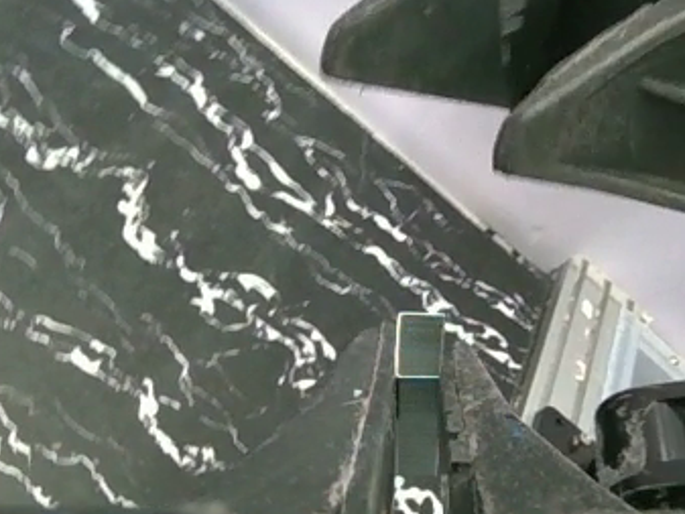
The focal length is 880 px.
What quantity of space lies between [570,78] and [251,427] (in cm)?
36.4

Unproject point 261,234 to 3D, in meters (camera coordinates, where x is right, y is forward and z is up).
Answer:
(-0.051, 0.584, 0.015)

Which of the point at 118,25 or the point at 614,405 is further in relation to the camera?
the point at 118,25

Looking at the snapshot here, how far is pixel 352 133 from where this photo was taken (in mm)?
707

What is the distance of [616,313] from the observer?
764 mm

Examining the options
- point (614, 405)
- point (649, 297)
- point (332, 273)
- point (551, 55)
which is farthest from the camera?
point (649, 297)

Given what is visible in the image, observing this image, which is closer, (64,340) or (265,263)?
(64,340)

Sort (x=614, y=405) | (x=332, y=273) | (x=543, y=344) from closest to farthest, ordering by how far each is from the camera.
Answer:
(x=614, y=405) < (x=332, y=273) < (x=543, y=344)

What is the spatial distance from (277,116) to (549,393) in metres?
0.291

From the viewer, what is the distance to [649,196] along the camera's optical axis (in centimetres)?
18.6

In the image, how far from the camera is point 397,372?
5.02 inches

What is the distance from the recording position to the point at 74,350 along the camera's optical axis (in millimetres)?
462

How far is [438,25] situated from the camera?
214 mm

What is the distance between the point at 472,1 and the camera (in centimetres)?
21.8

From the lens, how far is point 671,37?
0.564 ft

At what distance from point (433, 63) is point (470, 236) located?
0.505 metres

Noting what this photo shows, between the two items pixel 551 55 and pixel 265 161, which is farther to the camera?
pixel 265 161

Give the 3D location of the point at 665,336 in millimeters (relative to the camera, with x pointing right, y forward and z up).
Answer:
(301, 790, -74)

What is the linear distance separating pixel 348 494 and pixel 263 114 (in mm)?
589

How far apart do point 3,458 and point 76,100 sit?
24.0 centimetres

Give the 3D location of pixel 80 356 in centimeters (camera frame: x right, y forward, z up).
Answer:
(-13.2, 46.3, -5.1)

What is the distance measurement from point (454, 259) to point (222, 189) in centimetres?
19.7

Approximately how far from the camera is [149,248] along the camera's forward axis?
52.6cm
